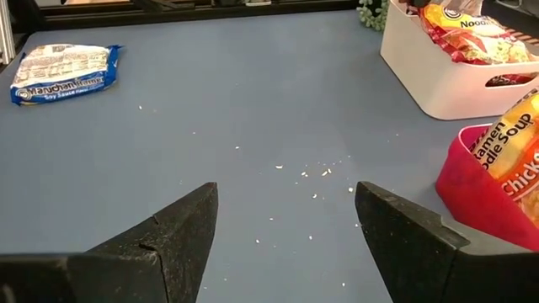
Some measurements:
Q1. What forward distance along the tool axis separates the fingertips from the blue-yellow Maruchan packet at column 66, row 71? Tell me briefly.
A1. 28.5 centimetres more.

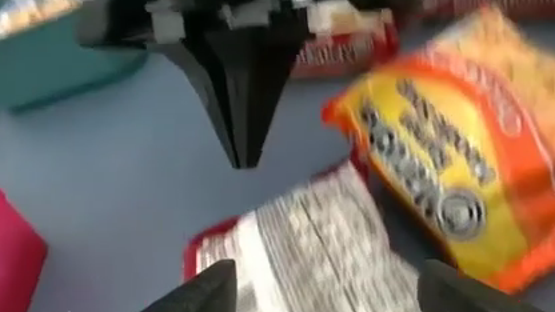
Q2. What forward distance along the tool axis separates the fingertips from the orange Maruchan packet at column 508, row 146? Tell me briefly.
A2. 8.2 centimetres more.

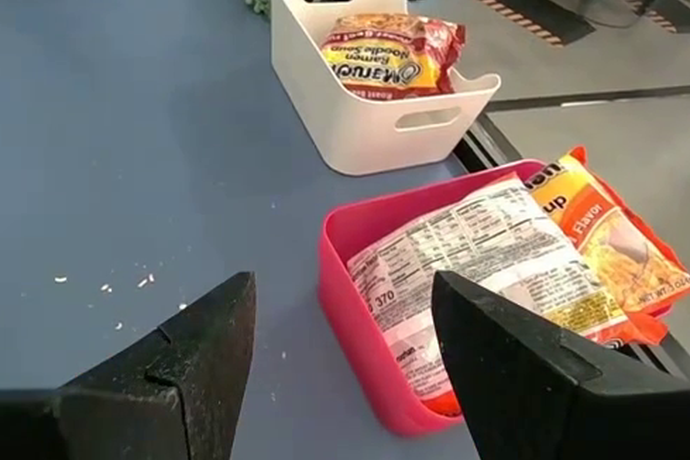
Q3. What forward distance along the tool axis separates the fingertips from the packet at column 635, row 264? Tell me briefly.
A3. 13.4 centimetres more.

